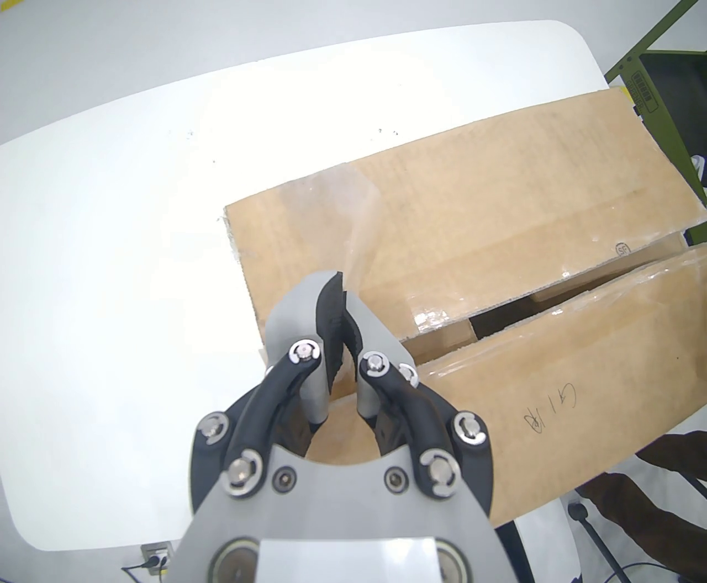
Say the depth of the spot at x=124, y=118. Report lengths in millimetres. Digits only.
348
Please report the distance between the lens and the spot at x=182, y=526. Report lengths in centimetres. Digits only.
29.2
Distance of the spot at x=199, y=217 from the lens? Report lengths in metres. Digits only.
0.335
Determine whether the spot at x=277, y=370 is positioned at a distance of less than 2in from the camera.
No
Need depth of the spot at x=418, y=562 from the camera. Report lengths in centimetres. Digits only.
4.4
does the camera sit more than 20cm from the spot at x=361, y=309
No
